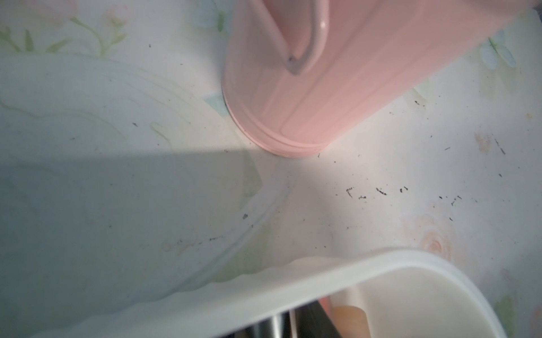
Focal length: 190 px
in-plane offset from the gripper axis to the pink pen cup seen at (322, 87) (cm) = 2.1 to the right / 8.5 up
tool tip to the pink pen cup seen at (322, 87) along axis (cm) = 1.3
